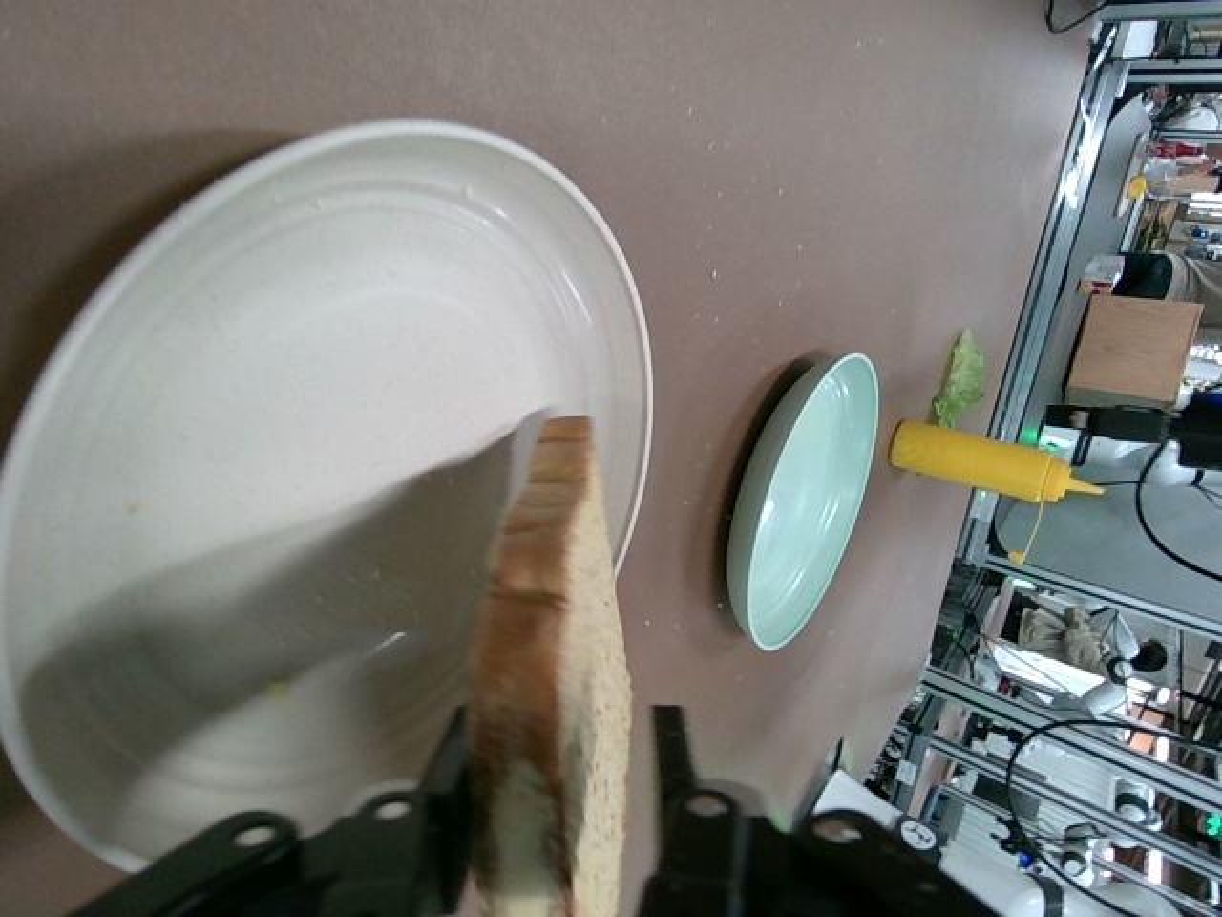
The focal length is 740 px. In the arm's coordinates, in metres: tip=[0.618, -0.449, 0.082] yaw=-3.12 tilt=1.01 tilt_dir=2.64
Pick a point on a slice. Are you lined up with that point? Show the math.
Slice: at (554, 650)
Where the gripper would land if it went straight down: (570, 746)
Offset right in the picture ~ -0.014 m
Offset up in the picture ~ 0.045 m
Picture right, in the arm's axes = (cos(yaw), sin(yaw)) = (cos(-3.12), sin(-3.12)) = (-1.000, -0.022)
Picture up, in the arm's axes = (-sin(yaw), cos(yaw)) = (0.022, -1.000)
Move = offset right * picture right + offset up * picture up = -0.014 * (-1.000, -0.022) + 0.045 * (0.022, -1.000) = (0.015, -0.045) m
Goal = tip + move = (0.618, -0.449) + (0.015, -0.045) = (0.633, -0.494) m
Length of the move = sqrt(0.015**2 + (-0.045)**2) = 0.047 m
Lined up (within 0.02 m)? 0.047 >= 0.02, so no
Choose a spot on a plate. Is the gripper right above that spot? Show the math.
Plate: at (287, 383)
Where the gripper would land if it went straight down: (570, 746)
Offset right in the picture ~ 0.002 m
Offset up in the picture ~ 0.067 m
Picture right, in the arm's axes = (cos(yaw), sin(yaw)) = (cos(-3.12), sin(-3.12)) = (-1.000, -0.022)
Picture up, in the arm's axes = (-sin(yaw), cos(yaw)) = (0.022, -1.000)
Move = offset right * picture right + offset up * picture up = 0.002 * (-1.000, -0.022) + 0.067 * (0.022, -1.000) = (-0.001, -0.067) m
Goal = tip + move = (0.618, -0.449) + (-0.001, -0.067) = (0.617, -0.516) m
Length of the move = sqrt((-0.001)**2 + (-0.067)**2) = 0.067 m
Lined up (within 0.02 m)? 0.067 >= 0.02, so no
